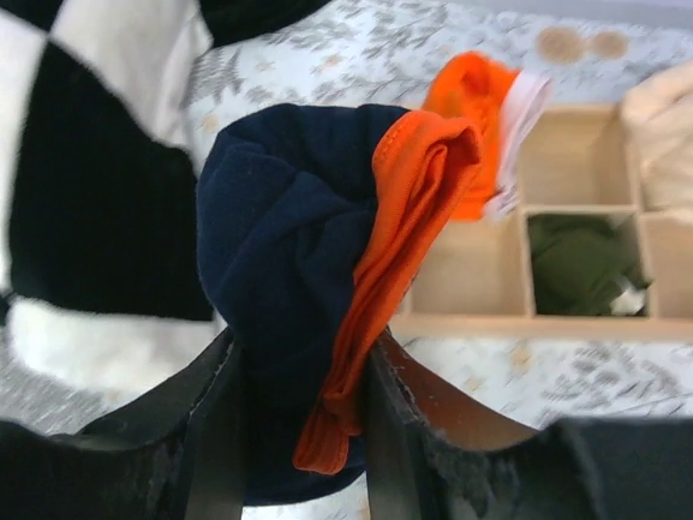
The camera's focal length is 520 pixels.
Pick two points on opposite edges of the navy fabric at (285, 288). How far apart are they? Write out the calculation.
Physical size ≈ 10.4 cm
Edges: (260, 504), (306, 108)
Size in the image = √((306 - 260)² + (504 - 108)²) = 399 px
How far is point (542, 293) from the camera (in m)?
0.339
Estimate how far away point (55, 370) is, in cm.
31.6
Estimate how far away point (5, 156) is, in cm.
27.6
